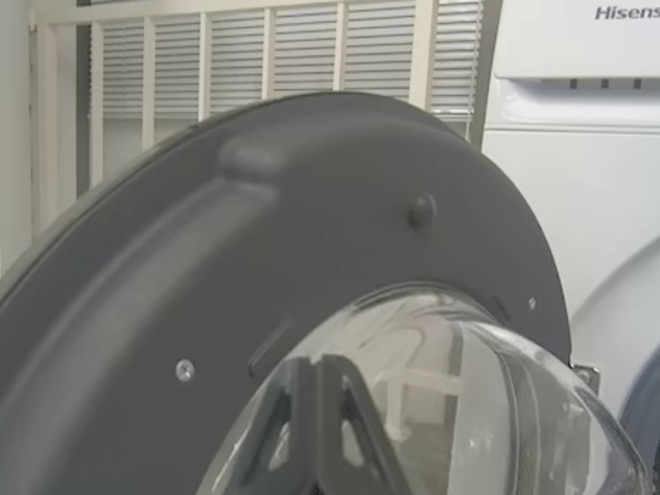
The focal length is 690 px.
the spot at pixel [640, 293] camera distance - 53.5cm
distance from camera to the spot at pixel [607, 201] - 54.7cm
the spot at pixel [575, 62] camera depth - 58.3cm
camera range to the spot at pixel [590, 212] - 54.9cm
